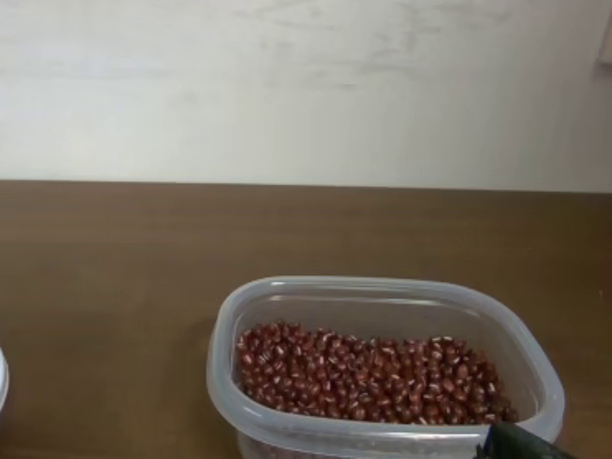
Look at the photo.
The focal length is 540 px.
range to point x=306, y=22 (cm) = 55.5
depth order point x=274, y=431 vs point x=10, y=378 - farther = point x=10, y=378
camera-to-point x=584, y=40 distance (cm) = 58.5
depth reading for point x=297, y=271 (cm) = 46.9
